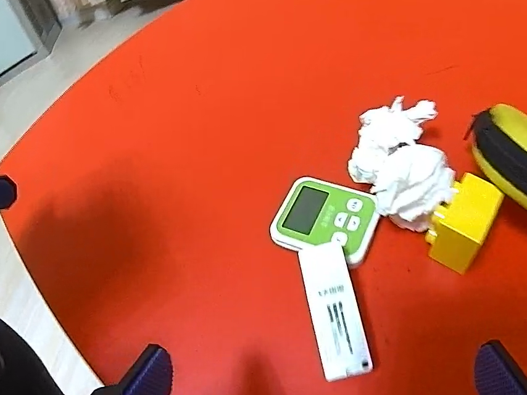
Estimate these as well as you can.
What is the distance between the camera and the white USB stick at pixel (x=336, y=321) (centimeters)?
15.3 centimeters
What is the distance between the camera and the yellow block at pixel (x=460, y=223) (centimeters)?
14.8 centimeters
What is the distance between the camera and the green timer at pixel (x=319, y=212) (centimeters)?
18.5 centimeters
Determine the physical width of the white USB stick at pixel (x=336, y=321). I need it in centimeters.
2.0 centimeters
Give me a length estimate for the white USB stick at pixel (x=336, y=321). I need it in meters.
0.057 meters
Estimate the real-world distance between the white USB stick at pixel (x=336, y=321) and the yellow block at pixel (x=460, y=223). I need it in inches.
2.5 inches
